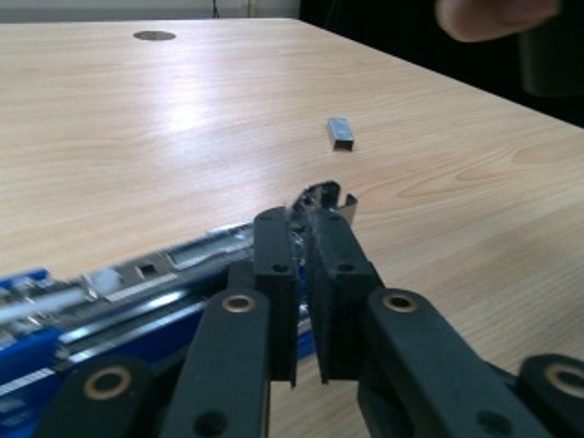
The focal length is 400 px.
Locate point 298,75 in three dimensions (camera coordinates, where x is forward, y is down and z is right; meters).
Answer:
(0.383, -0.138, 0.005)

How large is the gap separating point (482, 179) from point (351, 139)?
8.3cm

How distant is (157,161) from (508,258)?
0.186 m

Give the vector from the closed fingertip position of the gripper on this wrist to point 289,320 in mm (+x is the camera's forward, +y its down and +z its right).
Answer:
(-38, 12, 0)

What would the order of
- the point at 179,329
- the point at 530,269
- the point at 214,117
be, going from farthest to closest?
the point at 214,117, the point at 530,269, the point at 179,329

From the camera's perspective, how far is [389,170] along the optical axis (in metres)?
0.247

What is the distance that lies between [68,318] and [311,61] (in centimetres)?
39.7

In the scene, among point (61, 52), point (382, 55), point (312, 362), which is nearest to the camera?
point (312, 362)

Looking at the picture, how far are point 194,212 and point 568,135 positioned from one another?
303mm

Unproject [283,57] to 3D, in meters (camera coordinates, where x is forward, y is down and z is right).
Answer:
(0.430, -0.175, -0.010)

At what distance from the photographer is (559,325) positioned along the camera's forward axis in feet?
0.525

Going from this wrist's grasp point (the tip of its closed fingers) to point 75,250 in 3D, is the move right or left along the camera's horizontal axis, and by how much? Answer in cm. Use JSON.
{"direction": "left", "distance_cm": 8.9}

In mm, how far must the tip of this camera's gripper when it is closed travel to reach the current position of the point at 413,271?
82

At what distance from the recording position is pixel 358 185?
22.8 cm

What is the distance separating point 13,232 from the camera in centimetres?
16.0

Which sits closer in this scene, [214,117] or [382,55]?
[214,117]

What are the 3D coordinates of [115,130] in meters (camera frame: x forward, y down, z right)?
(0.248, -0.058, -0.115)

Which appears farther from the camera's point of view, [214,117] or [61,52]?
[61,52]

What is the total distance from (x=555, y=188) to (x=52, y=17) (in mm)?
1410

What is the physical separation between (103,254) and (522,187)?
23.7 cm

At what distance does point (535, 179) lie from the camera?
25.9 cm

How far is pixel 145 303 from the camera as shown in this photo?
90 mm

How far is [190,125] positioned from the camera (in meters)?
0.266

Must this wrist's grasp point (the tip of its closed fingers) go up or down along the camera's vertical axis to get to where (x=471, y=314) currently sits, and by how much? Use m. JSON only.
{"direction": "down", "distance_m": 0.029}

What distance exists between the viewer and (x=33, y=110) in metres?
0.257

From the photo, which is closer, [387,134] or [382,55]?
[387,134]

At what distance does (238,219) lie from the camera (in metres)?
0.188
